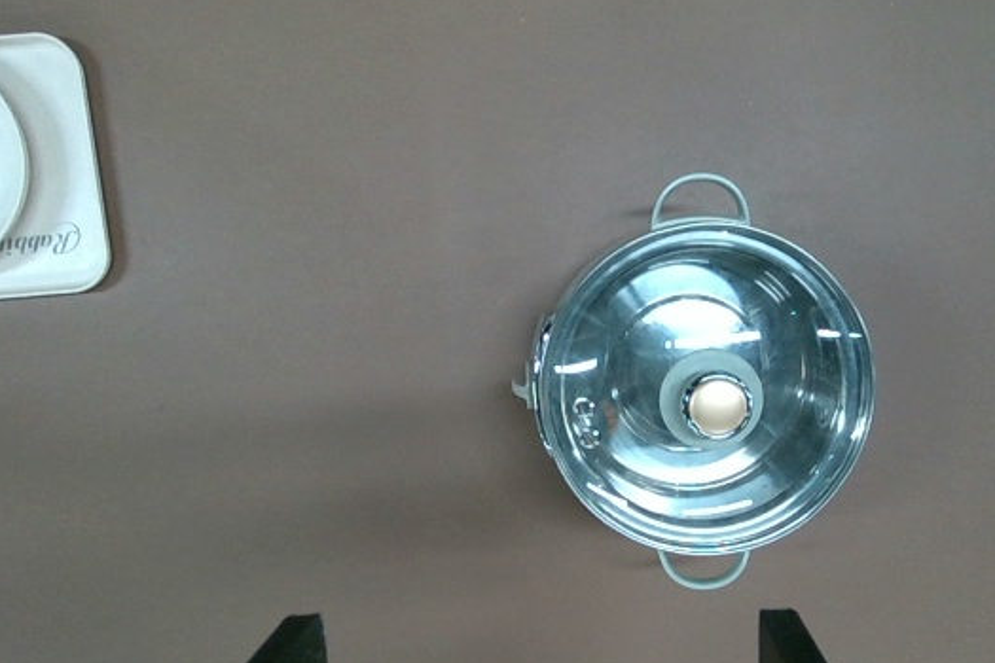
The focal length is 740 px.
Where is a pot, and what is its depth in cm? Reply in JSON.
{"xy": [698, 381], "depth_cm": 48.5}
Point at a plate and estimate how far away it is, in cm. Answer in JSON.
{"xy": [4, 150], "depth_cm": 62.5}
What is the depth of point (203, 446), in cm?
66.2
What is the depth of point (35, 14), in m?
0.621
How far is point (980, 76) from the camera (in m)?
0.621
